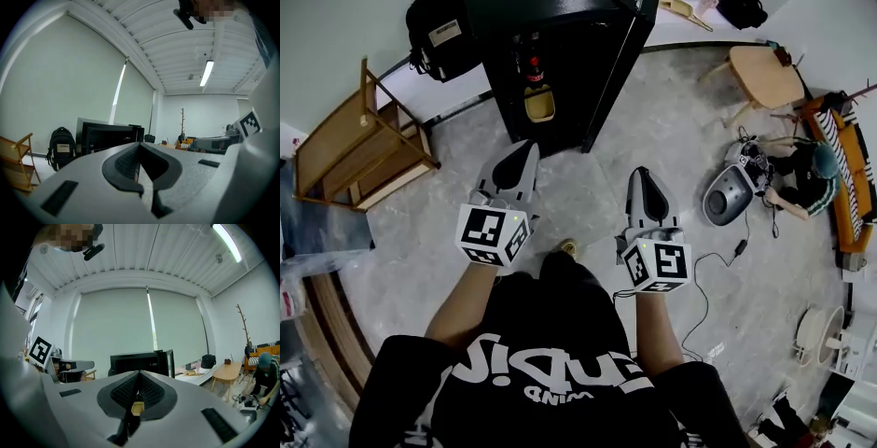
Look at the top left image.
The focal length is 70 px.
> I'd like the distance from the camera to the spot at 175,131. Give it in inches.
113.0
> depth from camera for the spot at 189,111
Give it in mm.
2746
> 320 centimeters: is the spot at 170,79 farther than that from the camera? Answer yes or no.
no
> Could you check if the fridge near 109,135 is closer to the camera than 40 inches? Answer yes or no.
yes
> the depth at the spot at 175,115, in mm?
3074
